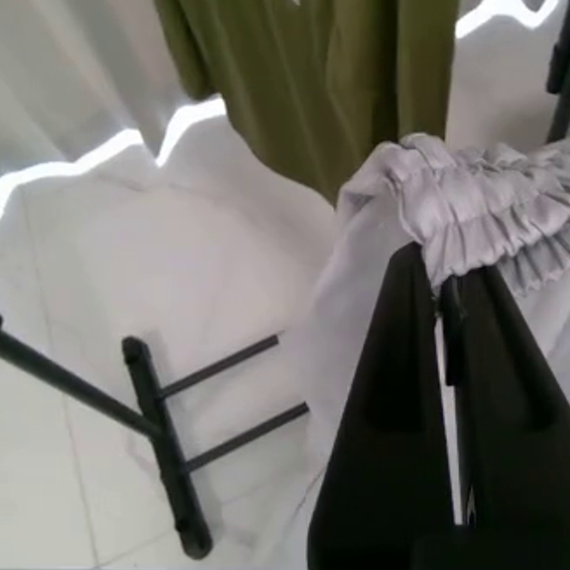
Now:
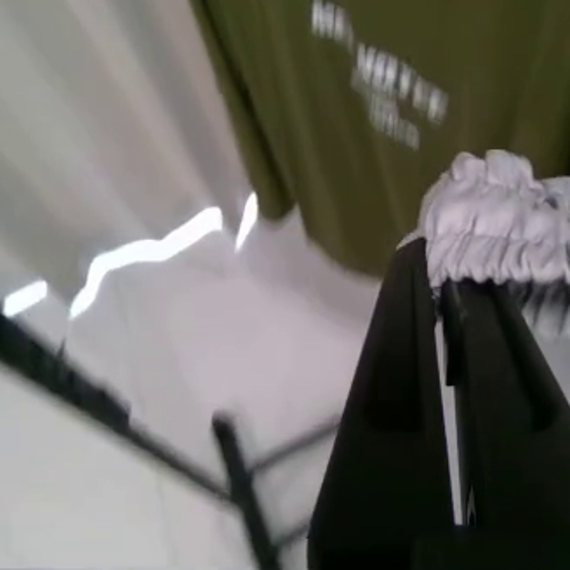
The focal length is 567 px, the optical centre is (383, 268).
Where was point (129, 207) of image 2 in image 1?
[33, 117]
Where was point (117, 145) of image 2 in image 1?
[12, 43]
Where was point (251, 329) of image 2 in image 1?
[170, 252]
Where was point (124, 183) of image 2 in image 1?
[25, 89]
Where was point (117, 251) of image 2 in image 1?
[24, 166]
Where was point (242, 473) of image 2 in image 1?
[154, 398]
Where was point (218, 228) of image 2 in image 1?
[137, 145]
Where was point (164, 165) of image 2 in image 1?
[70, 71]
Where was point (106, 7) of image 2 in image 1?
out of view
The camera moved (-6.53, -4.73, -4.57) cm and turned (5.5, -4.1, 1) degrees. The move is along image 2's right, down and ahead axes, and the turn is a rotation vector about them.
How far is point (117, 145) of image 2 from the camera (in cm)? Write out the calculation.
Match in image 1: (12, 43)
Lens distortion: too large to triangulate
Depth by eye: about 112.2 cm
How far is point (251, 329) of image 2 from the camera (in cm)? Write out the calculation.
Match in image 1: (170, 252)
Lens distortion: small
Corrected for the turn = (170, 252) rotated by (-5.5, 4.1, -1) degrees = (215, 310)
Parallax in x = 215 - 251 = -36 px
Pixels from centre = 215 - 383 = -168 px
Depth = (focal length * move right - pixels from centre * move ahead) / parallax = (567 * (-6.53) - (-168) * (-4.57)) / (-36) = (-3702.51 - 767.76) / (-36) = -4470.27 / (-36) = 124.2 cm
